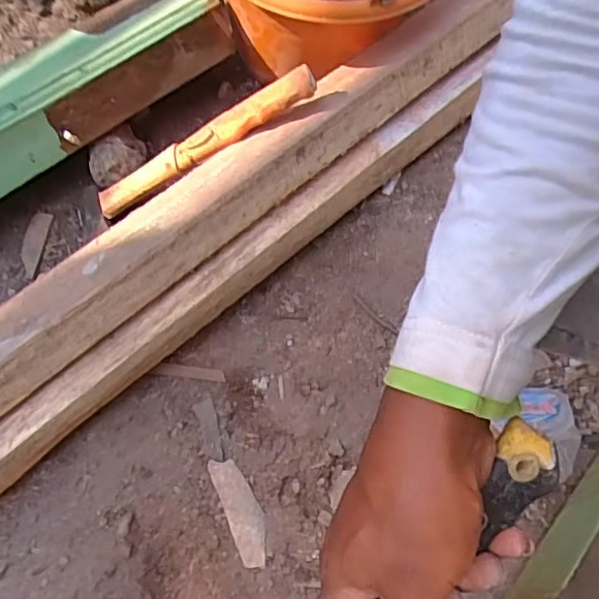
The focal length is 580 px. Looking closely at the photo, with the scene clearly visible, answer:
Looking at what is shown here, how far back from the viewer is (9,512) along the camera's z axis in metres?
0.451

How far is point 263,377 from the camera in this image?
52.4 centimetres

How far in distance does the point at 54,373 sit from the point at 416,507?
0.304 metres

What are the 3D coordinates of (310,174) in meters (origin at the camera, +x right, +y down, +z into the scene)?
(0.010, -0.112, 0.514)

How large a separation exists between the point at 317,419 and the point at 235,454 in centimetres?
7.8

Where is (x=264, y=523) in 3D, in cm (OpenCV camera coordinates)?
(-2.9, 19.0, 48.9)

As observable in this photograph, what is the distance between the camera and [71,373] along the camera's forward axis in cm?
44.3

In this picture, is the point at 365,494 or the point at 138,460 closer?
the point at 365,494

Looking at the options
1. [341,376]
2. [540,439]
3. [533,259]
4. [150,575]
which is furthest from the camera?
[341,376]

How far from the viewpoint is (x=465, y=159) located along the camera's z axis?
25.9 cm

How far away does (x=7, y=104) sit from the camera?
0.496 meters

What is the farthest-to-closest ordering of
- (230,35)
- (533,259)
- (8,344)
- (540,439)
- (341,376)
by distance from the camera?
1. (230,35)
2. (341,376)
3. (8,344)
4. (540,439)
5. (533,259)

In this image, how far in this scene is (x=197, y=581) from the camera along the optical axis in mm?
468

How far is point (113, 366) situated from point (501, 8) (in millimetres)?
503

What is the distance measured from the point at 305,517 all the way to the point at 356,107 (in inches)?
14.07

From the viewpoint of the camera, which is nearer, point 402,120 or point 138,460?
point 138,460

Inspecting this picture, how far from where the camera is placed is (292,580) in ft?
1.527

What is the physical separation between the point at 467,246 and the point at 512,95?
0.212 ft

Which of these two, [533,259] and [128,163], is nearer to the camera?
[533,259]

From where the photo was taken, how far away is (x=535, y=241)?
23.4 centimetres

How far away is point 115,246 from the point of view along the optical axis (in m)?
0.455

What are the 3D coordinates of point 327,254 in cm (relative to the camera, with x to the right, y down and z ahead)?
(2.8, -4.4, 56.6)

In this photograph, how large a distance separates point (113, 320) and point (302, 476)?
0.691 ft
